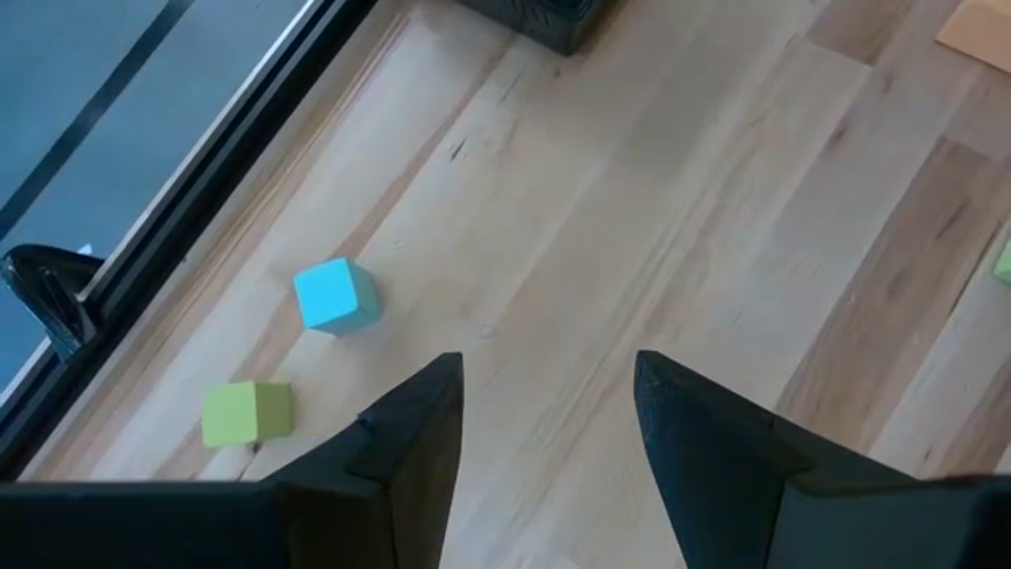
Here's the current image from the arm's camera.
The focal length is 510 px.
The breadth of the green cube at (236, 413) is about 2.9cm.
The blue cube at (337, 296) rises 2.9cm from the table.
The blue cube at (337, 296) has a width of 3.7cm.
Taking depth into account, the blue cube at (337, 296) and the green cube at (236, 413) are 7.6cm apart.
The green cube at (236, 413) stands 2.8cm high.
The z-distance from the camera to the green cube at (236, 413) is 25.2cm.
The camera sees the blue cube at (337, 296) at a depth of 25.6cm.
